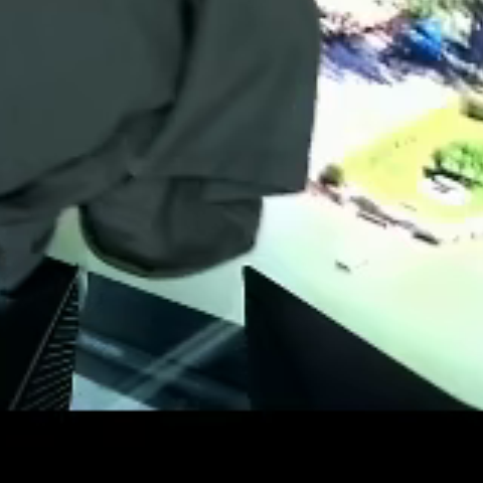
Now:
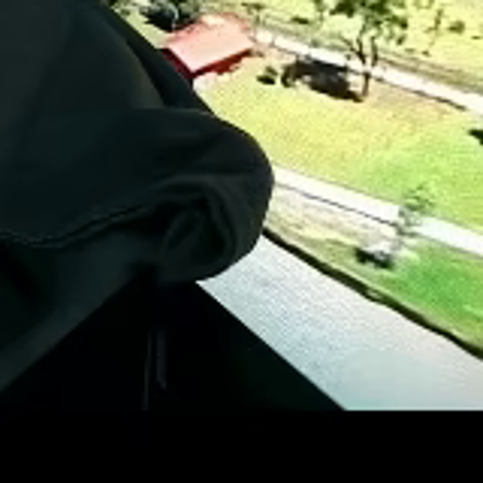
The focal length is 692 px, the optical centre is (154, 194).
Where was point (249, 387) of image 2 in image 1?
on the gripper
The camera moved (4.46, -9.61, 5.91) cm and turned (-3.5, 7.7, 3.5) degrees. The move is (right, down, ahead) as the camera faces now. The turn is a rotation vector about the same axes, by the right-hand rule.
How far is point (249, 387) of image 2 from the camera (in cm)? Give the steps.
Match in image 1: it moves with the camera, so can't triangulate
Depth by eye ~ 12.9 cm
